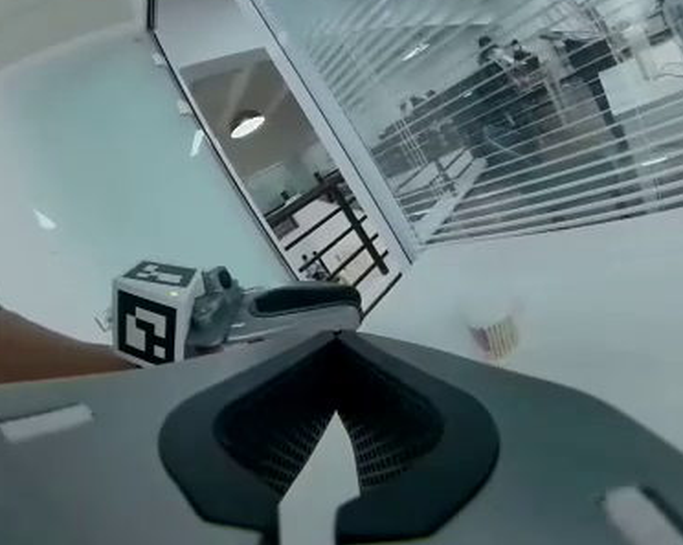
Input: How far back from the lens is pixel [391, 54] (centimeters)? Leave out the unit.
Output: 38.6
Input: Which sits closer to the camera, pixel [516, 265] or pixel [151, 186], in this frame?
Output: pixel [516, 265]
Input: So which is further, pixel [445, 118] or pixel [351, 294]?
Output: pixel [445, 118]
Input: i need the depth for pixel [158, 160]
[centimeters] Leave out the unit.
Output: 113.6
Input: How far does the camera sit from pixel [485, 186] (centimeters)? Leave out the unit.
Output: 44.6
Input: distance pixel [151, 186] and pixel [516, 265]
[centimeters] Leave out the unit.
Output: 144.4
